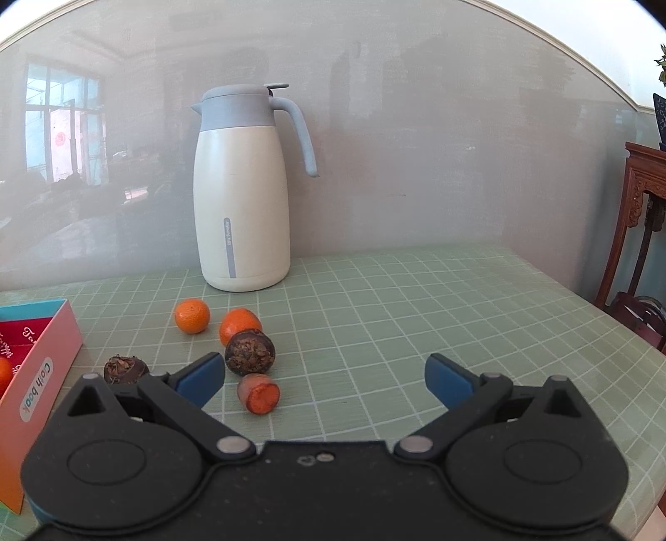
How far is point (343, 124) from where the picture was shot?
45.9 centimetres

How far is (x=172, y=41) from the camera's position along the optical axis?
0.337 m

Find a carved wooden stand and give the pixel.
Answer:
(634, 189)

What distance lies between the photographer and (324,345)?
1.001 feet

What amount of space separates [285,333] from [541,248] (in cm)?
70.1

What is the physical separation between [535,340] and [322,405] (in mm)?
254

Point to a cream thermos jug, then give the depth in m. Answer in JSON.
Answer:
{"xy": [242, 200], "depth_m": 0.354}

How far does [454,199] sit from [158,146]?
0.541 meters

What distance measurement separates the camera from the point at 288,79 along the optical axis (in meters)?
0.411

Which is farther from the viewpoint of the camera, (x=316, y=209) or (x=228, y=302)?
(x=316, y=209)

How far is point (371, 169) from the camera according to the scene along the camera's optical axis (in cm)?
50.0

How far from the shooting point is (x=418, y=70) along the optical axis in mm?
438

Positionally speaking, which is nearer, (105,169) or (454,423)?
(454,423)

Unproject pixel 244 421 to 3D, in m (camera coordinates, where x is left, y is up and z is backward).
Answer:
(0.062, -0.106, -0.215)

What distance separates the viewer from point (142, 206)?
0.440m

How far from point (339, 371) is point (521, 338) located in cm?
21.4

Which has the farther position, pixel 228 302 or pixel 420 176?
pixel 420 176

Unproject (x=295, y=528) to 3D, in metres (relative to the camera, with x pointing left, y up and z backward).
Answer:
(0.005, -0.037, -0.036)

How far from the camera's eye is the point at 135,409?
74 mm
